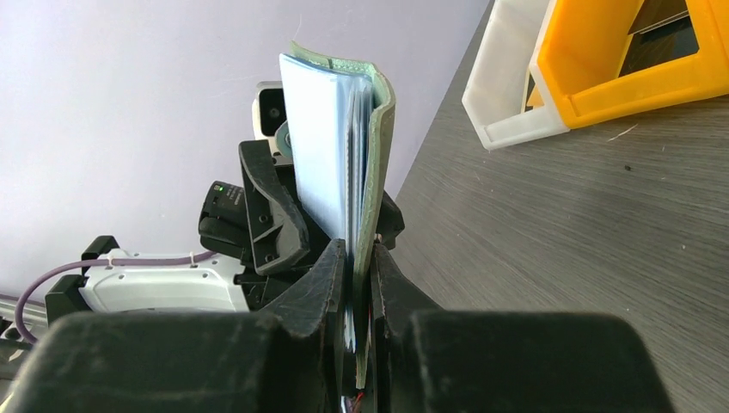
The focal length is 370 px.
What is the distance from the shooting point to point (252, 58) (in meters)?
0.691

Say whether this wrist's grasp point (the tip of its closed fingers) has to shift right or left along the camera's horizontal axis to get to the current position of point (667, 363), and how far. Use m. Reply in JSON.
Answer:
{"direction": "right", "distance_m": 0.182}

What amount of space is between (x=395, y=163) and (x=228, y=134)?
343mm

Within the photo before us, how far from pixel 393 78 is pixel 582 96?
495 mm

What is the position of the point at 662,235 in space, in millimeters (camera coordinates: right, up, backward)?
(199, -19, -248)

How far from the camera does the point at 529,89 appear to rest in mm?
421

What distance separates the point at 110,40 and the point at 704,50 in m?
0.797

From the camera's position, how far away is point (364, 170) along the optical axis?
0.112 meters

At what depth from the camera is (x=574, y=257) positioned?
12.02 inches

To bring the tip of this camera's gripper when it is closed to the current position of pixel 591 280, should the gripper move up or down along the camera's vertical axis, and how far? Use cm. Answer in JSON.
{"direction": "down", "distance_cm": 3.9}

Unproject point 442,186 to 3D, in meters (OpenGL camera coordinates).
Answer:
(0.116, 0.033, -0.573)

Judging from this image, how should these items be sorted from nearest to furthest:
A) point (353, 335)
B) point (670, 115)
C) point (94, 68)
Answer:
point (353, 335) → point (670, 115) → point (94, 68)

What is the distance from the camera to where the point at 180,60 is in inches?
26.38

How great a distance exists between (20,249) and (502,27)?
3.000 ft

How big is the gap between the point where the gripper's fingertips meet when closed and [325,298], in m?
0.064

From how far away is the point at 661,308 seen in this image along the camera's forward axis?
232mm

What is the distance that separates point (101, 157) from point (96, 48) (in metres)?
0.190

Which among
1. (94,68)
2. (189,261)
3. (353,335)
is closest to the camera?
(353,335)

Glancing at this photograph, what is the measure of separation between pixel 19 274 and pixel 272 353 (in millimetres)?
961

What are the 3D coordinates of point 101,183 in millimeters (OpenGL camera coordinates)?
(-504, 46, -700)

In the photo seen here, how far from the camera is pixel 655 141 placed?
10.88 inches

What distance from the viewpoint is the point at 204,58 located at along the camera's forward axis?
676 millimetres

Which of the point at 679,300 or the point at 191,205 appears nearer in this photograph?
the point at 679,300

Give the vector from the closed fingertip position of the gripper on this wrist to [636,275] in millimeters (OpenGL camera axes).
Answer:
(189, -30, -104)

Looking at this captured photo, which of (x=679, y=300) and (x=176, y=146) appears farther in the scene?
(x=176, y=146)

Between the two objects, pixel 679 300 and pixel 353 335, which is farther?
pixel 679 300

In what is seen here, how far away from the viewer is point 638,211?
0.270 metres
